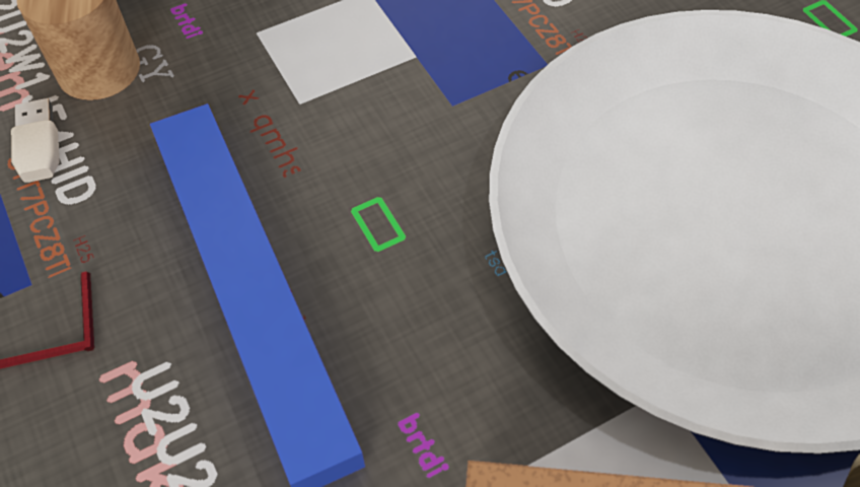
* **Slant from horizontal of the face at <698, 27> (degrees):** 38
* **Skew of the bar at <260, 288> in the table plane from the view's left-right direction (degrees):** 65
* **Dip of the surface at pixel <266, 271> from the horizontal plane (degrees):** 0
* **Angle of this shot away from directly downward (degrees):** 32
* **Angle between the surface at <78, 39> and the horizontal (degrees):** 90
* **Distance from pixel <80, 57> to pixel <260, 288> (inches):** 4
